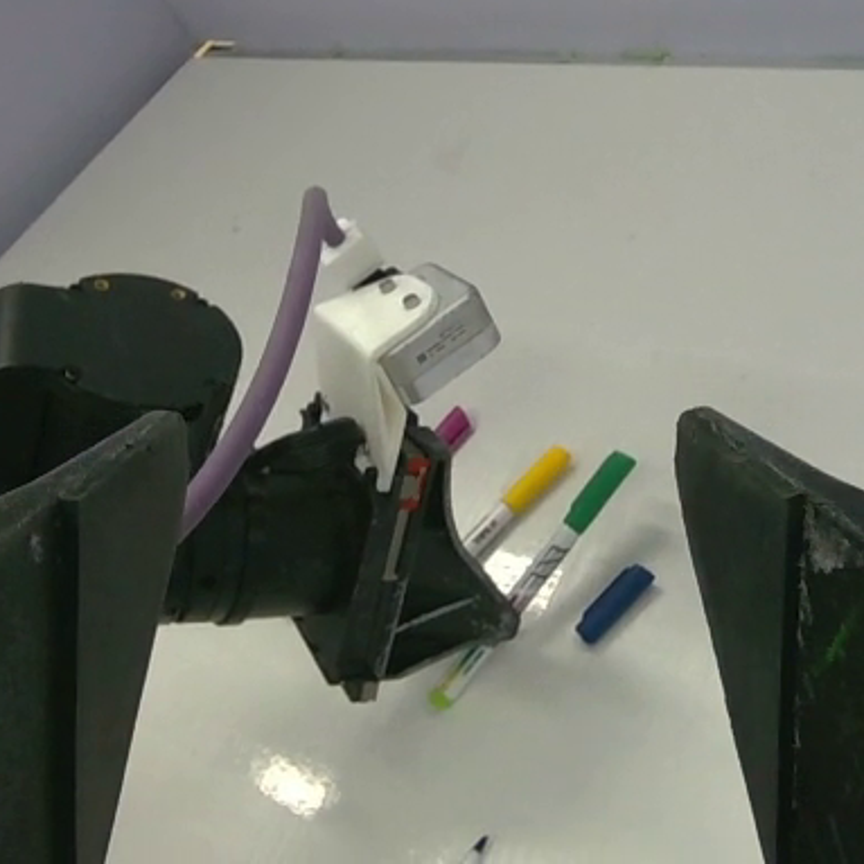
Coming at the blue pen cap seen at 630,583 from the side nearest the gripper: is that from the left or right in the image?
left
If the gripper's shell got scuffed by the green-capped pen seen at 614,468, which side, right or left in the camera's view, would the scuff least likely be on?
left
